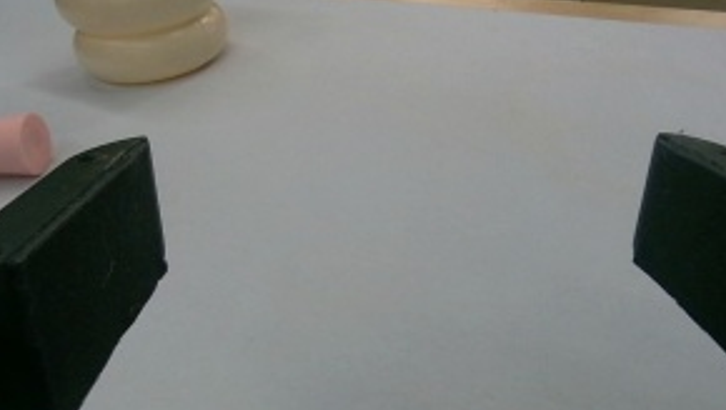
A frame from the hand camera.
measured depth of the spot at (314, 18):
42 centimetres.
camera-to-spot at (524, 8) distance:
46 centimetres.
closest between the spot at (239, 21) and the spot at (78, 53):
The spot at (78, 53).
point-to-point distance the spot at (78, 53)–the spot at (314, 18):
17 centimetres.
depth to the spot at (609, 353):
16 centimetres.
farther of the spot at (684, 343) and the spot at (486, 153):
The spot at (486, 153).
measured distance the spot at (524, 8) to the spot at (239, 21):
24 centimetres.
